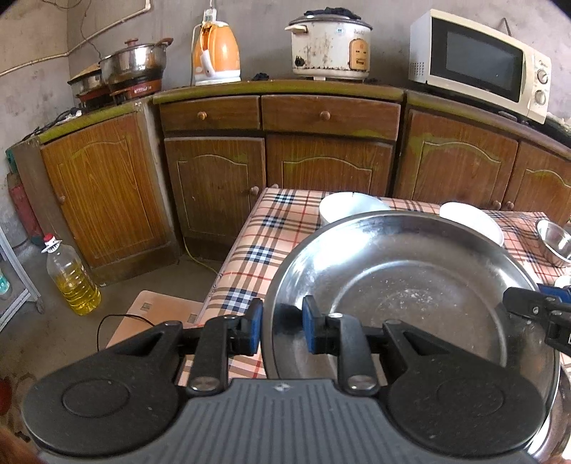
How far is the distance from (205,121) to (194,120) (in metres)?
0.041

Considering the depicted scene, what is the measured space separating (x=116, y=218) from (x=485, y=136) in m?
1.271

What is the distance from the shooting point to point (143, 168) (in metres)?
0.829

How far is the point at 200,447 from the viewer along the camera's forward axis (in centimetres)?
3.9

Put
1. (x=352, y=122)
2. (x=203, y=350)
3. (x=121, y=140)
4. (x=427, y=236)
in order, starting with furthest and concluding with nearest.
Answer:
(x=121, y=140)
(x=352, y=122)
(x=427, y=236)
(x=203, y=350)

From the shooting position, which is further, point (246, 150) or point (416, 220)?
point (246, 150)

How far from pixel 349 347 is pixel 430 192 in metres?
0.782

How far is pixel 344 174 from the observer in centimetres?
76.2

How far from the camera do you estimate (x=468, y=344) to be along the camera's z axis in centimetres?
14.8

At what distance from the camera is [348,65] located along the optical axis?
0.683 m

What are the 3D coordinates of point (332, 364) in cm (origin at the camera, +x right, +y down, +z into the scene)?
(3.0, 7.5, 15.2)

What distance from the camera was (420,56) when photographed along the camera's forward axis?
61.1 centimetres

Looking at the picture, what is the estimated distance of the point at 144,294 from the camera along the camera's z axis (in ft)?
1.795

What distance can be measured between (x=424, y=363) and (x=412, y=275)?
146 millimetres

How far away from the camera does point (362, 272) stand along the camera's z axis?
0.199 meters

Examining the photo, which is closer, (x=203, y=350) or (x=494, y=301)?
(x=203, y=350)

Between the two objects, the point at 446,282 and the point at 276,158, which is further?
the point at 276,158

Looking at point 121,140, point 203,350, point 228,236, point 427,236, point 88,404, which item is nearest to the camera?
point 88,404

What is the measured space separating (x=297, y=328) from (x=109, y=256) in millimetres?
1054

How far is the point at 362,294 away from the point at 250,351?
0.358ft

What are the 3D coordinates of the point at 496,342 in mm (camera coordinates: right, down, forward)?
(159, 74, 142)

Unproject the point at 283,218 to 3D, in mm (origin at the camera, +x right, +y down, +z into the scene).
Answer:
(-3, -49, 532)

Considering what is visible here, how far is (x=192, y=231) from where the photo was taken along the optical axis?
103.9cm
